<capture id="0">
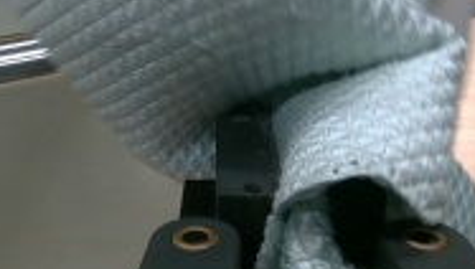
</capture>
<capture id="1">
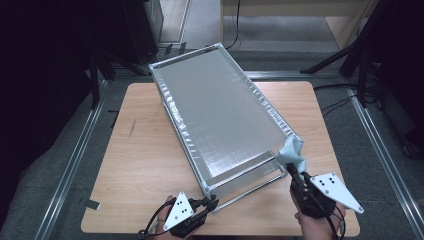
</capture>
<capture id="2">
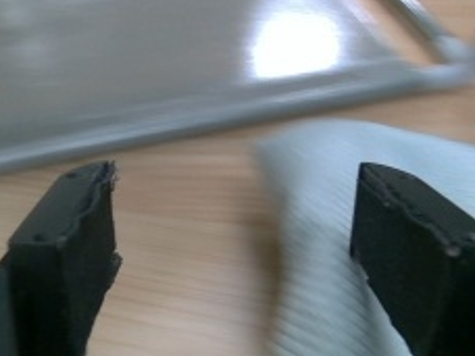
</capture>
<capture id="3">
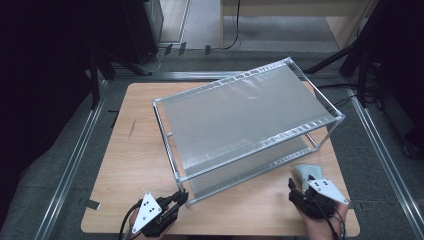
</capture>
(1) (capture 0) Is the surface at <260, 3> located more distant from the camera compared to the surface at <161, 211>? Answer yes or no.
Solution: No.
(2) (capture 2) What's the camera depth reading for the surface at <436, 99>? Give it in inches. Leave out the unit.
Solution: 8.8
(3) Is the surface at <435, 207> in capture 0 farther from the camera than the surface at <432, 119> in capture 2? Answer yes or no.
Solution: No.
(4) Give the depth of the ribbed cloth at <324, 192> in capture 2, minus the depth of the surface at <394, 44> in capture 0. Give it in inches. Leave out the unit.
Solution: 1.8
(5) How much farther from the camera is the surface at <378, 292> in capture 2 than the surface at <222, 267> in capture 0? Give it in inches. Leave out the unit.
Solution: 0.9
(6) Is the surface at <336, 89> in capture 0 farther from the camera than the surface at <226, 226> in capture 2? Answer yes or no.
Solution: No.
